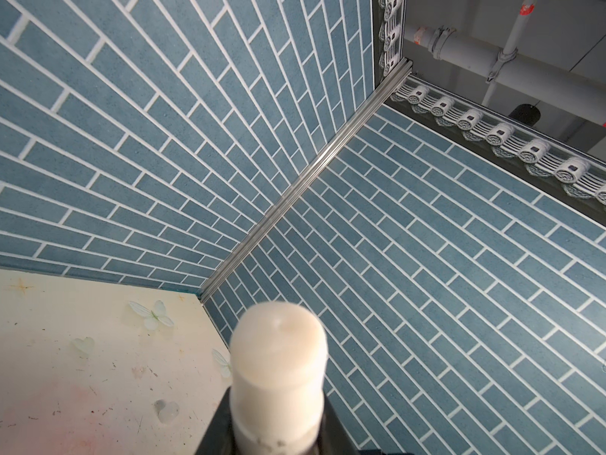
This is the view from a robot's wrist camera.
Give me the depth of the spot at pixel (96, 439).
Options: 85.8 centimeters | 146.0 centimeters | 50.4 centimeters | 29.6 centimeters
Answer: 29.6 centimeters
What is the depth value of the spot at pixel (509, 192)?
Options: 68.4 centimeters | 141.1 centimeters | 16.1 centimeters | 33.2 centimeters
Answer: 68.4 centimeters
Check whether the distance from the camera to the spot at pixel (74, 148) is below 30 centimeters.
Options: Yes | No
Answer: No
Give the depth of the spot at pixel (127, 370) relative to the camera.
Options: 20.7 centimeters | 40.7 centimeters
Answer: 40.7 centimeters
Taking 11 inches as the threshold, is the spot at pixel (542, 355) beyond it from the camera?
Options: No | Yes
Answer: Yes
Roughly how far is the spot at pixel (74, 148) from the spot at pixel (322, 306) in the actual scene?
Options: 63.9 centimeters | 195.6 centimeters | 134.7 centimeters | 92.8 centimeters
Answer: 63.9 centimeters
